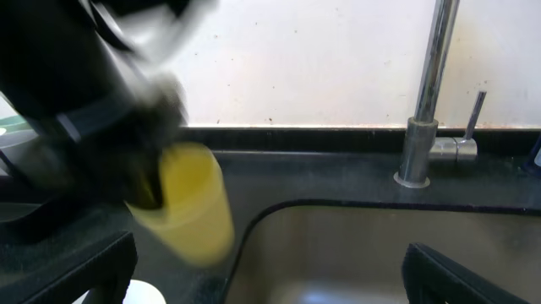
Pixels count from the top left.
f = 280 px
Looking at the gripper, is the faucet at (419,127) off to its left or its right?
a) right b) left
a) right
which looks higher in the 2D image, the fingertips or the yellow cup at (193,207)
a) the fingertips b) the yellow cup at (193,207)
b) the yellow cup at (193,207)
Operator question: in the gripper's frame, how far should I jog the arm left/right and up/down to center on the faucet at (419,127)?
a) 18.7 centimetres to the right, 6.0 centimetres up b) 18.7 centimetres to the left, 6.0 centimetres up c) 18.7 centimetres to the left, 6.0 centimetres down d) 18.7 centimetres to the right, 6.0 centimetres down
d) 18.7 centimetres to the right, 6.0 centimetres down
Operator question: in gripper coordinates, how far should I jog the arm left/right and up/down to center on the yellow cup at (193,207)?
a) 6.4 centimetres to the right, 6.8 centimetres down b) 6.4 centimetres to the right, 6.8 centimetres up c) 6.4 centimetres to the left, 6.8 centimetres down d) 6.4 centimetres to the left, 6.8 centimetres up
c) 6.4 centimetres to the left, 6.8 centimetres down
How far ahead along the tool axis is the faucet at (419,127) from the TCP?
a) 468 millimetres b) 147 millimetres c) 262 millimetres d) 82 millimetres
c) 262 millimetres
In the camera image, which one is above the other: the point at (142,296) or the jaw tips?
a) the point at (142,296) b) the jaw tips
b) the jaw tips
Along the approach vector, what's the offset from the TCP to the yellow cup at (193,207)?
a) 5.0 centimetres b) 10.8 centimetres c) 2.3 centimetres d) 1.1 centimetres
b) 10.8 centimetres
